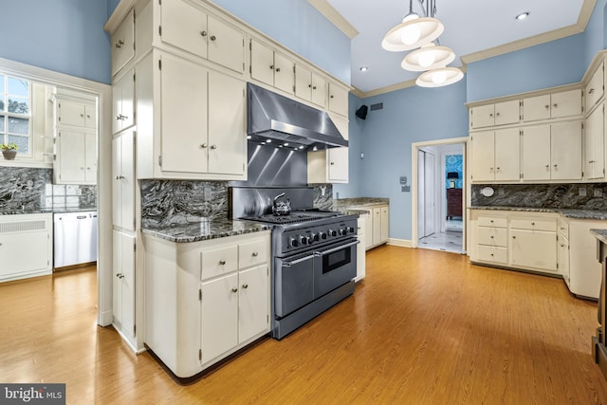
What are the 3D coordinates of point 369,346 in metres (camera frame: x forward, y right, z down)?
(2.31, 0.55, 1.21)

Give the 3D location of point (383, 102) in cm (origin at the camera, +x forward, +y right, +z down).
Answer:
(654, 190, -236)

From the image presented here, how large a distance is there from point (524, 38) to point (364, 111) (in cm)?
306

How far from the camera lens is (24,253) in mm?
3920

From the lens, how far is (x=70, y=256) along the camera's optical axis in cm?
440

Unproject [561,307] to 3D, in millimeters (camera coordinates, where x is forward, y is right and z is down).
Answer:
(3061, 2871, 1169)

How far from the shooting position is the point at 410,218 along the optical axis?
6.18m

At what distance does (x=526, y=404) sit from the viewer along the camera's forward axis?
1675 mm

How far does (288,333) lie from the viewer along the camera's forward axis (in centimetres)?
248

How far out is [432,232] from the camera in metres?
7.89

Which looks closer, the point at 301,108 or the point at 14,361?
the point at 14,361

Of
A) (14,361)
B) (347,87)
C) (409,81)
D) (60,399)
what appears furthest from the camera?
(409,81)

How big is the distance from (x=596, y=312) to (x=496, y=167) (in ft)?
8.03

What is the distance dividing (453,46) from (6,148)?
7039mm

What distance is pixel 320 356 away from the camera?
2170mm

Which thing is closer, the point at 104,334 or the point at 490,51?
the point at 104,334

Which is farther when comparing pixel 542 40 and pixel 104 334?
pixel 542 40

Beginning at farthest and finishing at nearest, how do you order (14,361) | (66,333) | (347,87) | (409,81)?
(409,81) → (347,87) → (66,333) → (14,361)

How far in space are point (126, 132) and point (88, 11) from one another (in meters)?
1.19

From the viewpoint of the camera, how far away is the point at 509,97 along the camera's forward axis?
448 centimetres

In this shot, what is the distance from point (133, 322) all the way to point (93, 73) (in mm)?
2229

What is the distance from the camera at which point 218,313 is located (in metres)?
1.97

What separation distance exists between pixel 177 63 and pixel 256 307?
1994 millimetres
